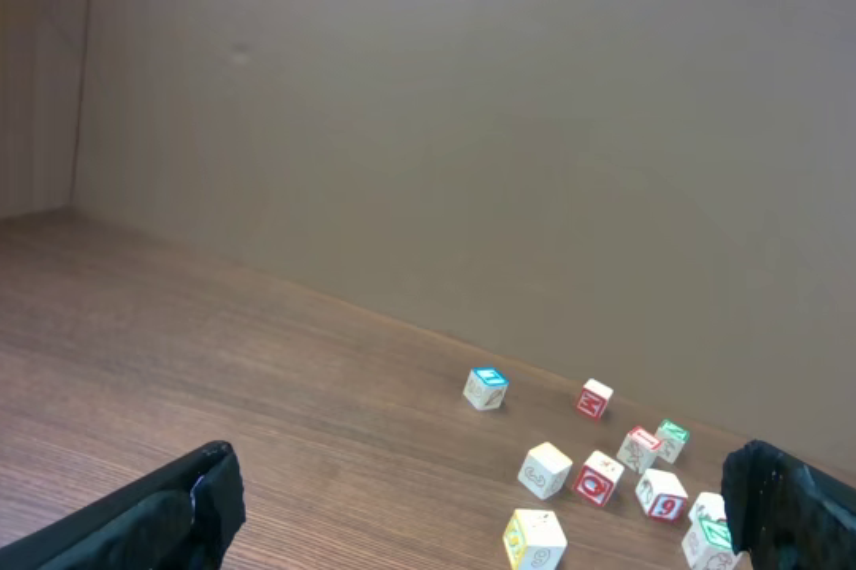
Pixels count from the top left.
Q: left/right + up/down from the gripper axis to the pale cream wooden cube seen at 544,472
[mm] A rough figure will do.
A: 41 to the right and 253 down
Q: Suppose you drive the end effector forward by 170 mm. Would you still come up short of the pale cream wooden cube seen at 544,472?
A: yes
